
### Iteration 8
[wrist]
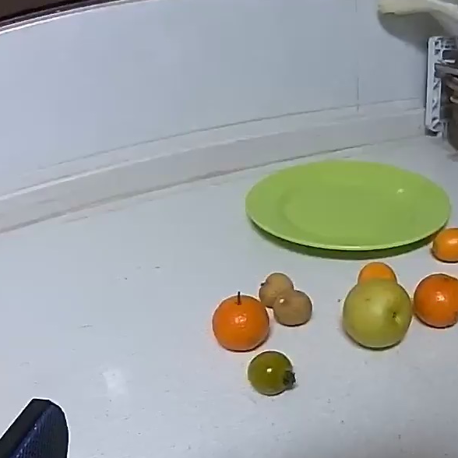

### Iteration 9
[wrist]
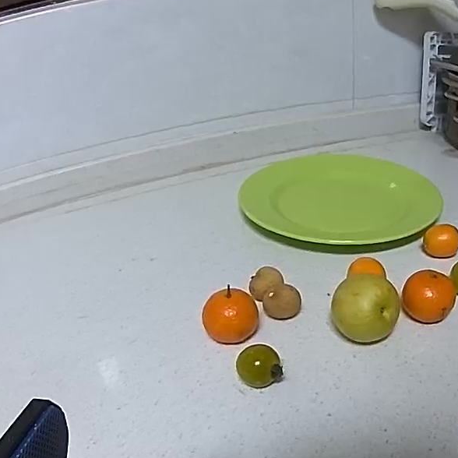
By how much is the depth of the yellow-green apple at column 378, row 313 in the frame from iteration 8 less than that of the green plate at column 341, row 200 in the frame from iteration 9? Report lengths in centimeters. 21.1cm
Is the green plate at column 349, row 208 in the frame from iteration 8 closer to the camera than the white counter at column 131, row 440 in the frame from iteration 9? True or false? False
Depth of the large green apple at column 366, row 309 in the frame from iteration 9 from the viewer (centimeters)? 32.0cm
